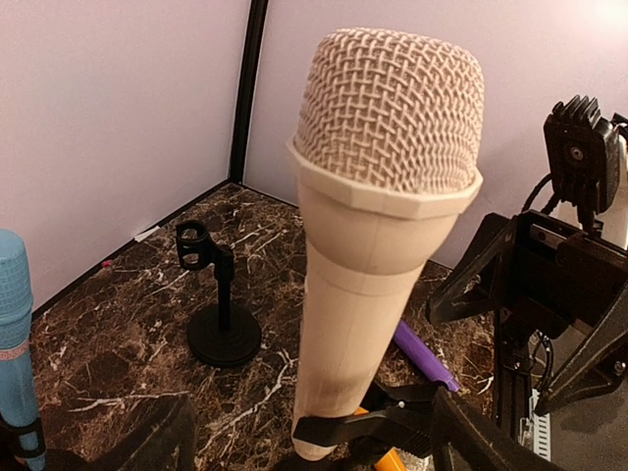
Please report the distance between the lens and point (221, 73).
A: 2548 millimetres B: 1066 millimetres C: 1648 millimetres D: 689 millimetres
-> D
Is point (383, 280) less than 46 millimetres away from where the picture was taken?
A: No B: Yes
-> A
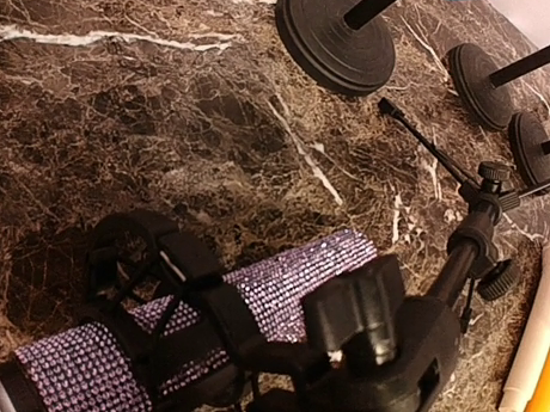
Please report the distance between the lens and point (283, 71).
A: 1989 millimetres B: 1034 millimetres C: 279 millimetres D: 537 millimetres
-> C
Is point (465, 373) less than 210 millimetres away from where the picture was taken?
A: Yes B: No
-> B
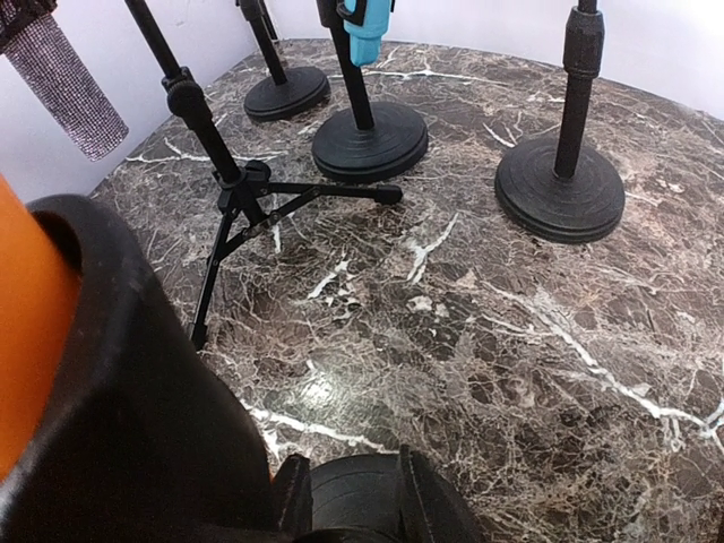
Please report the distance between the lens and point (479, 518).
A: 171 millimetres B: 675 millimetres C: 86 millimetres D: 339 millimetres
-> A
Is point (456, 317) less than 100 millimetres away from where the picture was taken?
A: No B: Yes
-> A
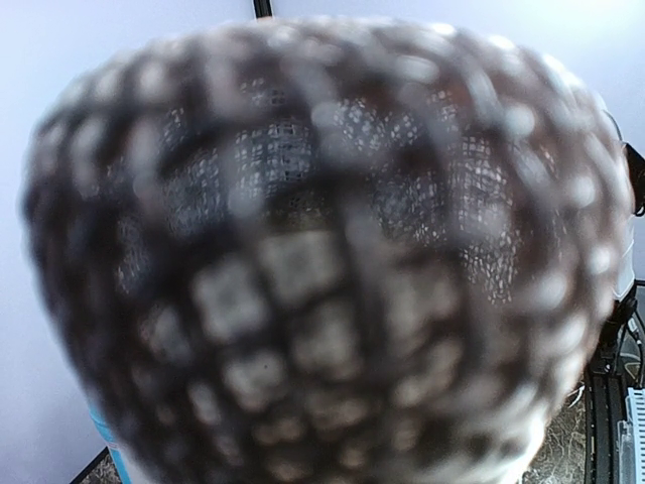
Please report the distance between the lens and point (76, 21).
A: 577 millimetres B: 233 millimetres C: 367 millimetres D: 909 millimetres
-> C
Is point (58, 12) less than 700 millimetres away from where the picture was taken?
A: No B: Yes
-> B
